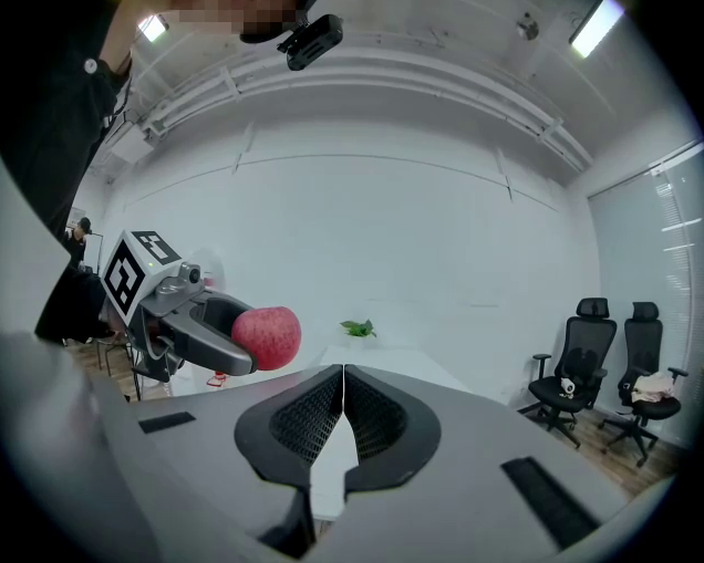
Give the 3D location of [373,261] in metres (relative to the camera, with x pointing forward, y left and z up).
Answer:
(1.069, -0.139, 0.129)

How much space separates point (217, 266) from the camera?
1060mm

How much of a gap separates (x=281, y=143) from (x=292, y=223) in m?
0.813

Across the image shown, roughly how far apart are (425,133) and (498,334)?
5.895 ft

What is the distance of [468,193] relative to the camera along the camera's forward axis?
1.080 metres

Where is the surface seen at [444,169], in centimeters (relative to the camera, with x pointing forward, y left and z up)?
(109.0, -74.0, 89.4)

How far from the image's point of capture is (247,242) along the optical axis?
109.1cm

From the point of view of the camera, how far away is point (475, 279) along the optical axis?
1.053 meters

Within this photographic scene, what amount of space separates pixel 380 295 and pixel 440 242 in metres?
0.561

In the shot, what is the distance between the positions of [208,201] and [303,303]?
1266 millimetres

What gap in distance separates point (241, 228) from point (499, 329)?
212.8cm

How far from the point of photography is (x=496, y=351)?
1.023 metres

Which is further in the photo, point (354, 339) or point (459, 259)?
point (459, 259)

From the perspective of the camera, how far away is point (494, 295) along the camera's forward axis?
3.427 ft

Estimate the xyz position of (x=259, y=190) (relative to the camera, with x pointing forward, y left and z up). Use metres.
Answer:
(1.107, 0.718, 0.704)

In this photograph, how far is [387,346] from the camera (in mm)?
1047

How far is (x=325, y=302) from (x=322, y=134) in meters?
1.377

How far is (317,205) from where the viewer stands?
1.090 metres

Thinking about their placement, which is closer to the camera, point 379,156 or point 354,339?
point 354,339

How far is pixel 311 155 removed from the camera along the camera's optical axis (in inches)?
43.79
